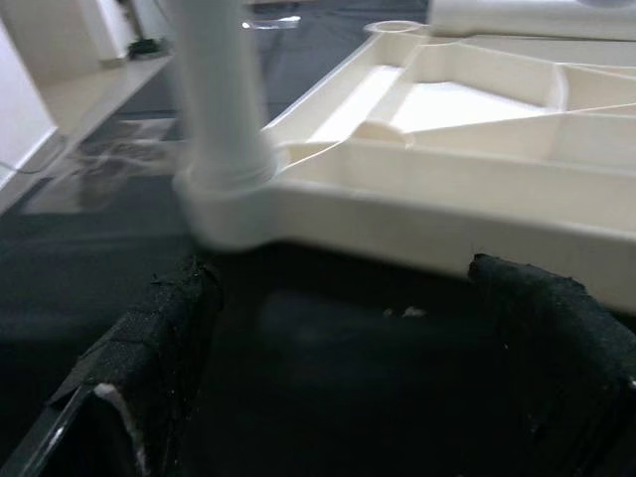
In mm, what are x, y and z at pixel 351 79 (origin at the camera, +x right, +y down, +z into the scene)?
(26, -134, 339)

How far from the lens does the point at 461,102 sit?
29.9 centimetres

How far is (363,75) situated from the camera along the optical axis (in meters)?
0.363

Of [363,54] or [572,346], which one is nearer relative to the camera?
[572,346]

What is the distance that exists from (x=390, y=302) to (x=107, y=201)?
0.650 ft

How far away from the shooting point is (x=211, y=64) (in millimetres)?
152

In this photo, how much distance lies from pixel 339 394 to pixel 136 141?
0.910 feet

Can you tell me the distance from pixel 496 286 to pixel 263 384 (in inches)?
4.45

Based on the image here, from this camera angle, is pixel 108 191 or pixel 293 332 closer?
pixel 293 332

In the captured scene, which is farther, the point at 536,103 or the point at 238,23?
the point at 536,103

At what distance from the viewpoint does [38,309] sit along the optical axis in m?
0.189

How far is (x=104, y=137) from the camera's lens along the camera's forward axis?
0.346 m

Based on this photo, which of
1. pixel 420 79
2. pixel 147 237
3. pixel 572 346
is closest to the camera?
pixel 572 346

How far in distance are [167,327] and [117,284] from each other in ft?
0.491

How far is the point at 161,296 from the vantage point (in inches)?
3.00

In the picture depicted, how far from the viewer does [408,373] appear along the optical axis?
0.161 meters

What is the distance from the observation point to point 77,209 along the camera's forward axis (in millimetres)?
258

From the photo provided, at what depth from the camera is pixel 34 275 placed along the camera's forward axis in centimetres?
20.8

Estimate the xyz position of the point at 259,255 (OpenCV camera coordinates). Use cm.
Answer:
(-3.1, 1.0, 20.5)

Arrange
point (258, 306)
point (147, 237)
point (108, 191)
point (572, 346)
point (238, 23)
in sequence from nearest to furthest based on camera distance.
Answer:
point (572, 346), point (238, 23), point (258, 306), point (147, 237), point (108, 191)

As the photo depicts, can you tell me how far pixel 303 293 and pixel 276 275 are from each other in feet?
0.059

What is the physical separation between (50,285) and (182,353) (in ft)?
0.555

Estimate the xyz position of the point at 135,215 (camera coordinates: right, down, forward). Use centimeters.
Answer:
(-11.5, -1.4, 24.8)
